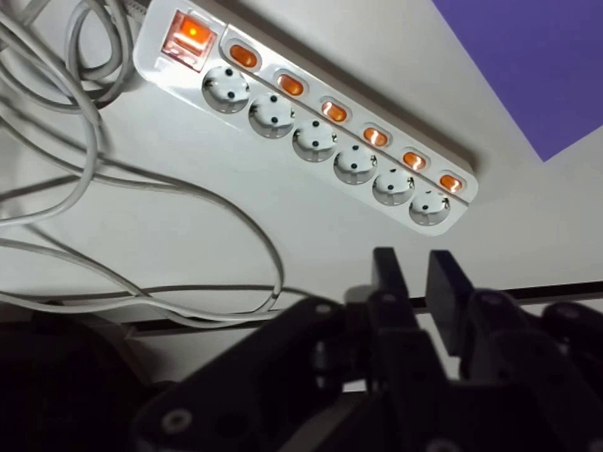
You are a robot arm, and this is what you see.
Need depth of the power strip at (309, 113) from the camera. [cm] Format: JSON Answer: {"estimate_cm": 38.4}
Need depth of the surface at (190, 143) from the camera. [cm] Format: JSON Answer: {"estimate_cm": 45.2}
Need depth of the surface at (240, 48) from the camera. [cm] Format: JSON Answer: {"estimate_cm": 36.3}
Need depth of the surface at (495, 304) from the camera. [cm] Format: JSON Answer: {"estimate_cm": 12.2}
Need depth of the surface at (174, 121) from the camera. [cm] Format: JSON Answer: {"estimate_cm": 44.0}
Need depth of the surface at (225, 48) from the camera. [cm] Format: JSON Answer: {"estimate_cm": 36.4}
